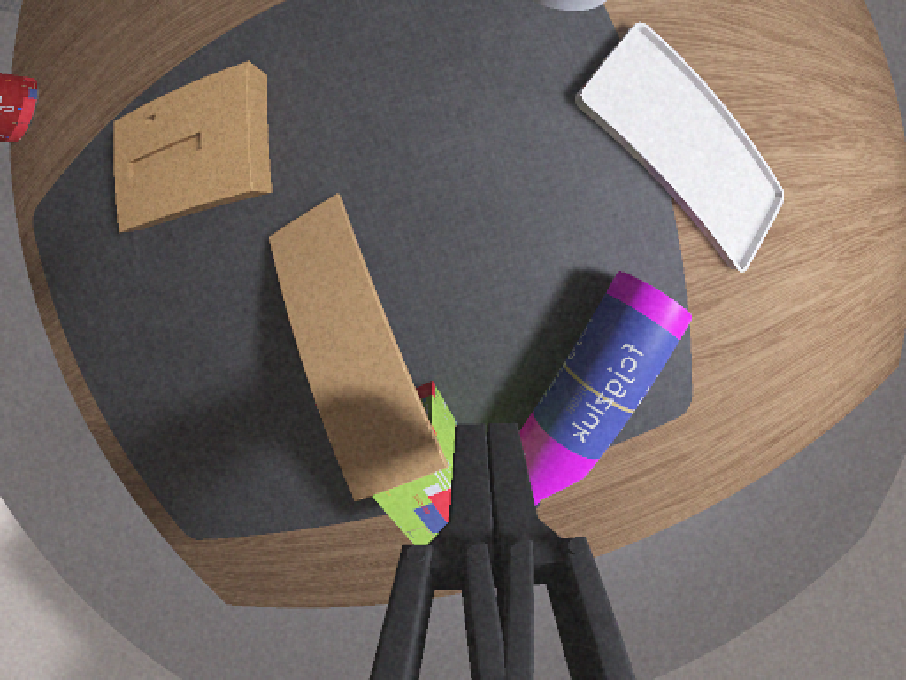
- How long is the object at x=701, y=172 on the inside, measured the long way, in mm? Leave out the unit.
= 165
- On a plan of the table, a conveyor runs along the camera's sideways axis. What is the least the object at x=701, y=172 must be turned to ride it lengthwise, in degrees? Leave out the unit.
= 35
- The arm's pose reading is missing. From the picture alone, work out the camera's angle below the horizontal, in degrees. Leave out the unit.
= 71
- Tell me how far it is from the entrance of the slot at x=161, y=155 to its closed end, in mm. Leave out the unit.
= 6
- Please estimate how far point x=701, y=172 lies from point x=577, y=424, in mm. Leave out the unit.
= 185
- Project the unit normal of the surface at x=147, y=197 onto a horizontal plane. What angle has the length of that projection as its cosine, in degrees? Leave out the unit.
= 90
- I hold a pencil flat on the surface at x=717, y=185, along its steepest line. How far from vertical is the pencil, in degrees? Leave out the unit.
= 90
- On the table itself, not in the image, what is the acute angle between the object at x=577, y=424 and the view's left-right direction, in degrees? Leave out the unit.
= 63
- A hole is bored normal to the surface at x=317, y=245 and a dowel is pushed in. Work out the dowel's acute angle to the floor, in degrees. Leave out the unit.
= 60
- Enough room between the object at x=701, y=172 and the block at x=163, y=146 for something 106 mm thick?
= Yes
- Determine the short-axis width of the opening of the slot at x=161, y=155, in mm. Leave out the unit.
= 11
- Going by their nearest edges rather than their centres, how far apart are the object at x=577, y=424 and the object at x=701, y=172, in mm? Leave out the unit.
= 61
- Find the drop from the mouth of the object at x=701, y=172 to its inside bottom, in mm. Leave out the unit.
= 8
